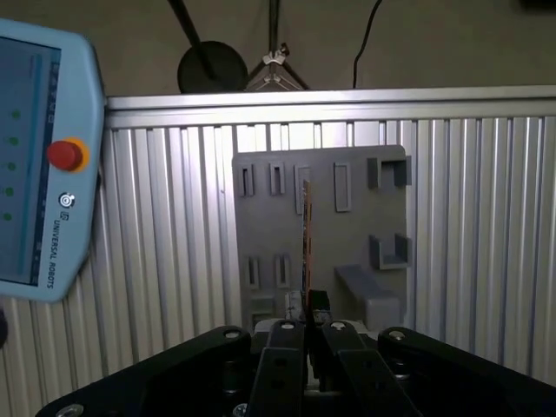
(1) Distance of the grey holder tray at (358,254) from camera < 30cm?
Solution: no
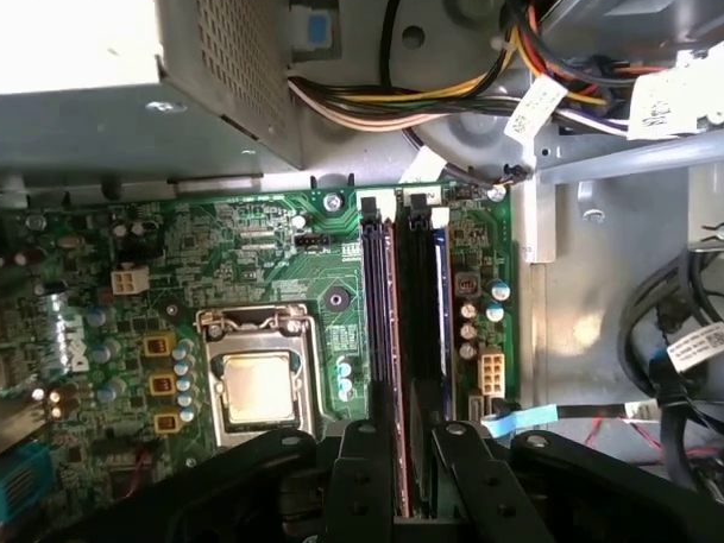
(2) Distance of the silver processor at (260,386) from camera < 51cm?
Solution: yes
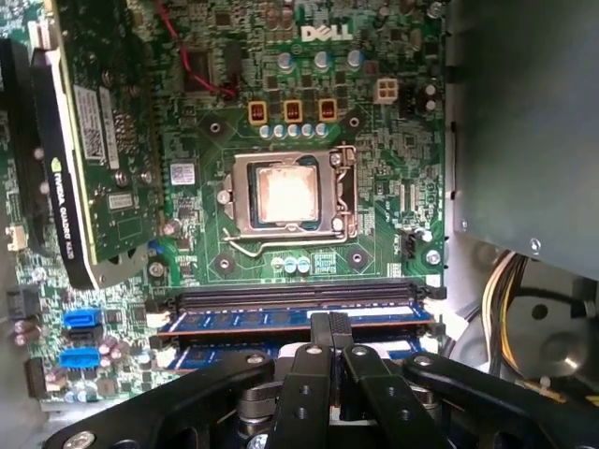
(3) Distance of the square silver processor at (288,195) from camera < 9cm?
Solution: no
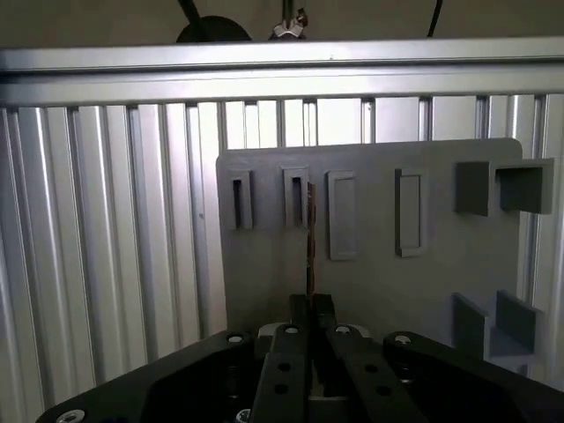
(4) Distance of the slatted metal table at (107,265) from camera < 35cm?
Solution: yes
